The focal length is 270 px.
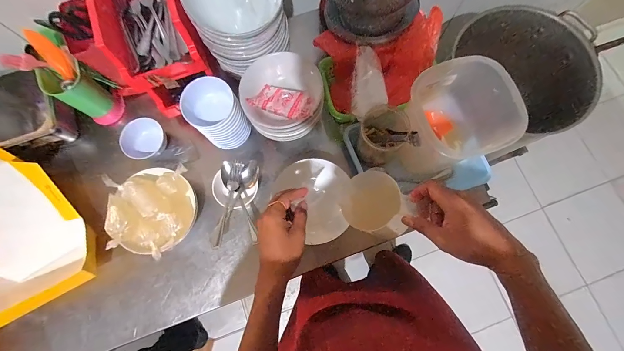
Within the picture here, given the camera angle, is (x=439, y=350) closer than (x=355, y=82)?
Yes

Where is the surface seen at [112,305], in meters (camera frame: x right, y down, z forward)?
(-0.407, 0.265, 0.557)

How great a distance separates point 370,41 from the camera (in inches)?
23.63

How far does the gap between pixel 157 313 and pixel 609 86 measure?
2490 mm

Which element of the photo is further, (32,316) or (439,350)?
(32,316)

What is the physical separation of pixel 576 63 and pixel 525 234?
4.175ft

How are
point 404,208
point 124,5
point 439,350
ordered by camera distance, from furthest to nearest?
1. point 124,5
2. point 404,208
3. point 439,350

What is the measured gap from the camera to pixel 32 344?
0.54m

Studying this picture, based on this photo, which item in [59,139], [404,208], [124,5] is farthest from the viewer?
[59,139]

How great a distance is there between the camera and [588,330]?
4.631 feet

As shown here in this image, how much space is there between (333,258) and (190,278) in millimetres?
312

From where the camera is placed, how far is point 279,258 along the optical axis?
372 mm

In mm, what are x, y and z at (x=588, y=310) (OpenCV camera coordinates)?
(1421, 694, 1401)

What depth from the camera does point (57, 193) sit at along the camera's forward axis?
551mm

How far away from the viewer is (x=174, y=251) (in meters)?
0.57

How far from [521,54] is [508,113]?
0.52m

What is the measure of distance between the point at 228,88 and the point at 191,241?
1.115 ft

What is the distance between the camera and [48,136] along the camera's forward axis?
0.58 m

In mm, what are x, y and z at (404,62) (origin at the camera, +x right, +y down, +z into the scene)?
(204, -251, 604)

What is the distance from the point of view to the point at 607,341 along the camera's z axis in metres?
1.35

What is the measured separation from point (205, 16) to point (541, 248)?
6.661 ft

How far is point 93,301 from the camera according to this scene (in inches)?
21.58

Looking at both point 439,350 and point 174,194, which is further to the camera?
point 174,194
